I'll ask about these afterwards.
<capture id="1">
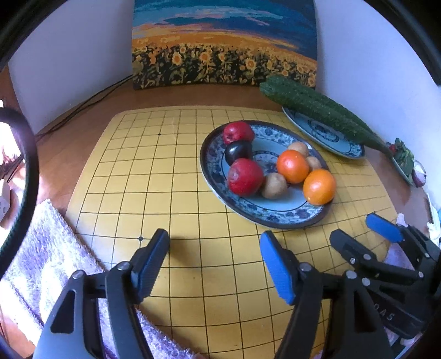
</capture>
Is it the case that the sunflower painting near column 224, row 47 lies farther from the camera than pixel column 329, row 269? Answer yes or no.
Yes.

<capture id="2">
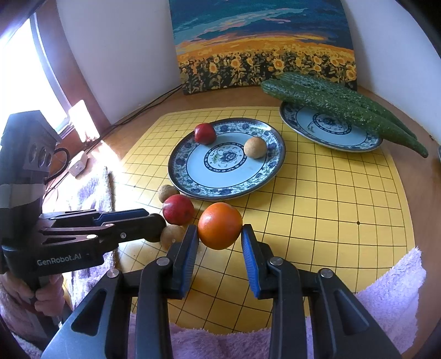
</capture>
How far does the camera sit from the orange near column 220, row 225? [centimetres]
Roughly 10.8 cm.

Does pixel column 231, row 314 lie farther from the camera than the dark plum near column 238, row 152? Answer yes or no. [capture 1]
No.

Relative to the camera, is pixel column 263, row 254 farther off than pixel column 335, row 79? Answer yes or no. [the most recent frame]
No.

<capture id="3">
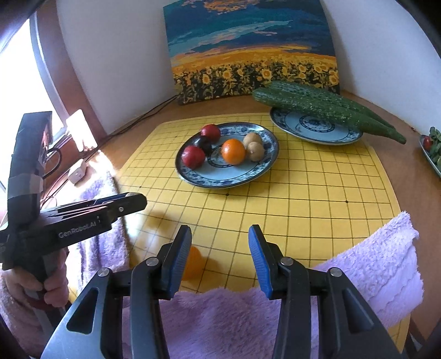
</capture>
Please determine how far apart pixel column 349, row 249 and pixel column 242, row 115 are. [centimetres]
Roughly 30.3 cm.

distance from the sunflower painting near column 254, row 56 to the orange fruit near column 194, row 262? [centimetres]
Roughly 48.8 cm.

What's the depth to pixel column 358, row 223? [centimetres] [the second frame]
Roughly 12.1 cm.

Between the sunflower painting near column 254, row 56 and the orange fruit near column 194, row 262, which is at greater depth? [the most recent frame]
The sunflower painting.

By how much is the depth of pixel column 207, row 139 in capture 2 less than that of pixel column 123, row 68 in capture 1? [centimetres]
8.5 cm.

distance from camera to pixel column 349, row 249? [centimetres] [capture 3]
Roughly 11.9 cm.

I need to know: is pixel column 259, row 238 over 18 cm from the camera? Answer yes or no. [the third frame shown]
No.

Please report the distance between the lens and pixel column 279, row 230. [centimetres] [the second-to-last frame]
Roughly 14.3 cm.

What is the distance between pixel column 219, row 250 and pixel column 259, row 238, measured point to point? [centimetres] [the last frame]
Roughly 6.9 cm.

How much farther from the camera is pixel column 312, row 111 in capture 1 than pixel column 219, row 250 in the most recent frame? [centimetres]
5.9 cm.

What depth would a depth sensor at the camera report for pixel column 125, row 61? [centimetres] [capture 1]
Roughly 29.9 cm.

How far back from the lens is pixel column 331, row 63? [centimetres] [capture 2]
Roughly 27.2 cm.

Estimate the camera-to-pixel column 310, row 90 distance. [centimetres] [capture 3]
Roughly 24.9 cm.

